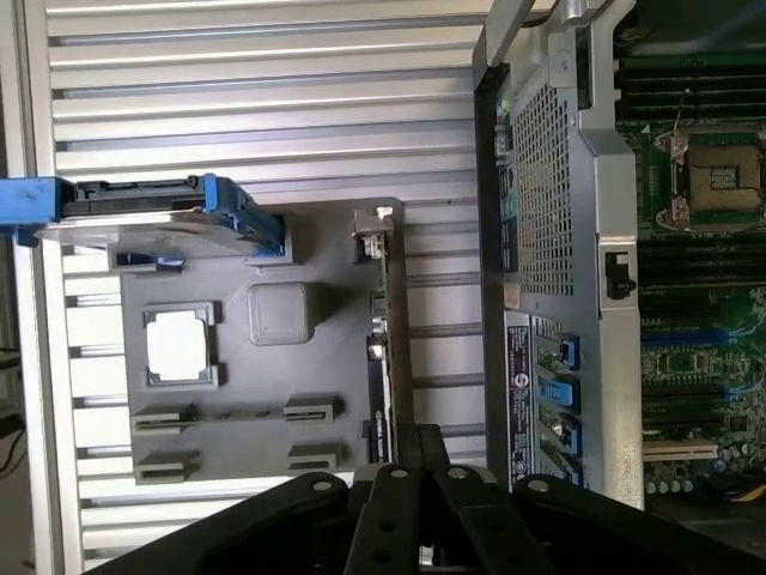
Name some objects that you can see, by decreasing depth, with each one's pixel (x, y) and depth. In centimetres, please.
green motherboard: [694, 127], 34.0 cm
silver computer case: [573, 182], 21.3 cm

